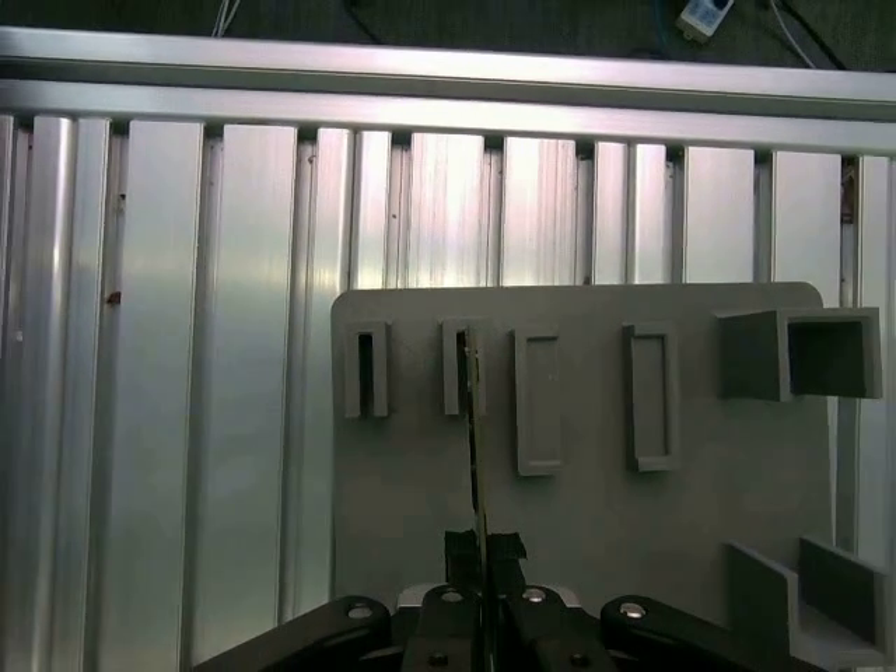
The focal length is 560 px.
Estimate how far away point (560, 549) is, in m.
0.226
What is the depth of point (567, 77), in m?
0.240
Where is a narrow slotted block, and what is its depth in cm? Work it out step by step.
Position in the image: (648, 343)
Endpoints: (650, 323), (654, 470)
Size in pixels = √((654 - 650)² + (470 - 323)²) = 147 px
True size ≈ 5.8 cm
Depth = focal length · true size / size in pixels = 560 · 5.8 / 147 = 22.1 cm
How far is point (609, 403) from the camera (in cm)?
22.8
